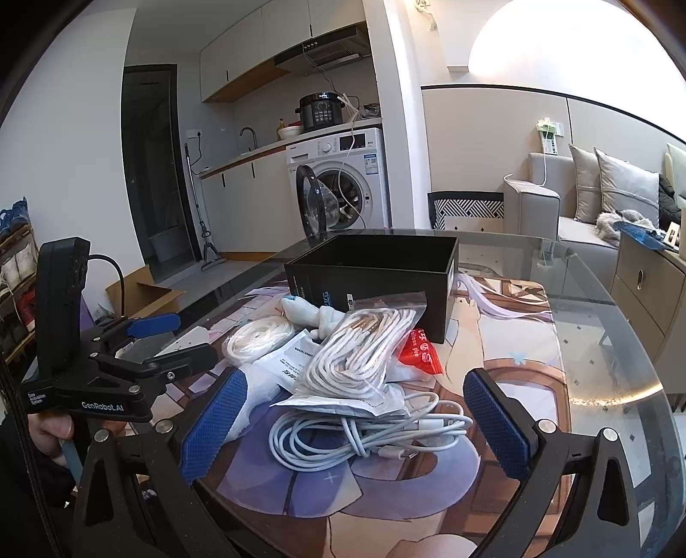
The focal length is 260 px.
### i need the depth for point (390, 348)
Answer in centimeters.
18.0

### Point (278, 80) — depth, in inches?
67.3

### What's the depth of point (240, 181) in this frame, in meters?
1.806

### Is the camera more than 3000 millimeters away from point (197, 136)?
no

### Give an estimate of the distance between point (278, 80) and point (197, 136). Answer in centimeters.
91.6

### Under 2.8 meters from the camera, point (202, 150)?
yes

